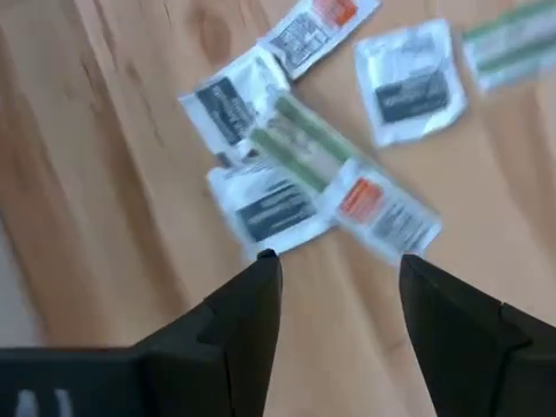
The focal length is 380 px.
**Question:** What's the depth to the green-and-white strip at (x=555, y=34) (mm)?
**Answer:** approx. 182mm

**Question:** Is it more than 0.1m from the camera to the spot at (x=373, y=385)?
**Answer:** yes

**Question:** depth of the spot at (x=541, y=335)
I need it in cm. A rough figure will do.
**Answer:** approx. 6cm

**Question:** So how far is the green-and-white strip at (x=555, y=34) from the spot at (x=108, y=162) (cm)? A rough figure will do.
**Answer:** approx. 25cm

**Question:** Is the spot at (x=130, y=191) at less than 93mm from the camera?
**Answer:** no

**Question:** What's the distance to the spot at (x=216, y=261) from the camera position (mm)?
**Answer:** approx. 205mm

